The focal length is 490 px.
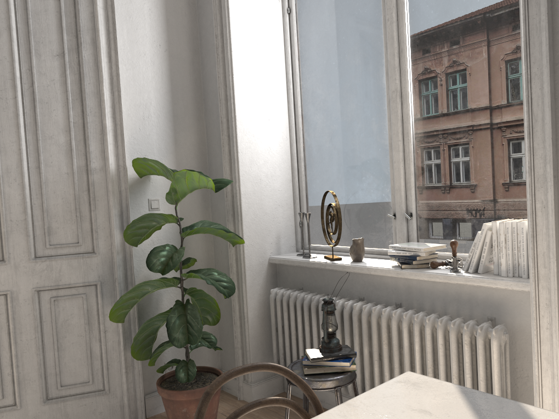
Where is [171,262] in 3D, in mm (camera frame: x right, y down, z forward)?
(-579, 284, 2603)

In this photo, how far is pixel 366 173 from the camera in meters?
3.01

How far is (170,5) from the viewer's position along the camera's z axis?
10.7ft

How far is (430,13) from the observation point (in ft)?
8.56

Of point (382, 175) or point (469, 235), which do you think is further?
point (382, 175)

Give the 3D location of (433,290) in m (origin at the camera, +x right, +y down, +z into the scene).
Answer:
(0.77, 0.41, 2.44)

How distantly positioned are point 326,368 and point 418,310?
1.97 ft

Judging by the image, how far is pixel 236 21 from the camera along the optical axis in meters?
3.15

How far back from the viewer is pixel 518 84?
229 centimetres

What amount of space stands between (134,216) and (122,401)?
1153 millimetres

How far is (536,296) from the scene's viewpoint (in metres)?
1.79

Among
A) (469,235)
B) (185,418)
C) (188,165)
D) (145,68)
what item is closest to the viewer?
(469,235)

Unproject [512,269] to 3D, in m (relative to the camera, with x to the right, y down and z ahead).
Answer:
(1.03, 0.26, 2.14)

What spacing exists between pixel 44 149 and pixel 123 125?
18.6 inches

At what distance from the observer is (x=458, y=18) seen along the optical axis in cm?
249

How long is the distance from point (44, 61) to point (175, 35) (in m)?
0.85

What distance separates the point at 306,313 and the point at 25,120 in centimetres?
200

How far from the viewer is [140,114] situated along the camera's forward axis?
10.2 feet

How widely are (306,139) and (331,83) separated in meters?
0.42

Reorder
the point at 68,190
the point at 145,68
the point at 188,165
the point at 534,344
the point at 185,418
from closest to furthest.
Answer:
the point at 534,344, the point at 185,418, the point at 68,190, the point at 145,68, the point at 188,165

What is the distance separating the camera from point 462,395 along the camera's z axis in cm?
135

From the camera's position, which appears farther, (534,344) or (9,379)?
(9,379)

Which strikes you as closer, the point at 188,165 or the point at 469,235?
the point at 469,235
